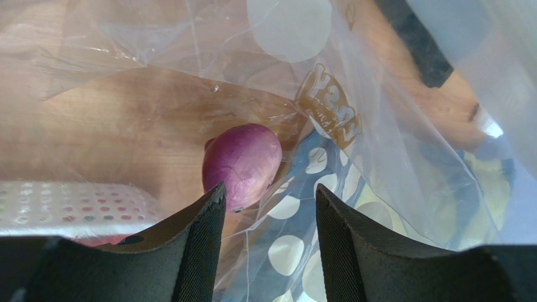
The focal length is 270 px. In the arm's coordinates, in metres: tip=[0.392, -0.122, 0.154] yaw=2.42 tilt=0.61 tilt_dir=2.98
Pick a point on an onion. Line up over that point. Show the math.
Onion: at (243, 152)
Where the gripper would land: (194, 101)
Gap right in the picture ≈ 0.012 m
Gap up in the picture ≈ -0.014 m
Picture right, in the arm's axes = (cos(yaw), sin(yaw)) = (cos(2.42), sin(2.42)) = (-0.751, 0.661)
Picture up, in the arm's axes = (-sin(yaw), cos(yaw)) = (-0.661, -0.751)
Move = gap right × picture right + gap up × picture up = 0.012 × (-0.751, 0.661) + (-0.014) × (-0.661, -0.751) = (0.000, 0.018) m
New position = tip + move = (0.392, -0.122) + (0.000, 0.018) = (0.392, -0.104) m
Length of the move = √(0.000² + 0.018²) = 0.018 m
Already lined up (within 0.02 m)? 0.018 < 0.02, so yes
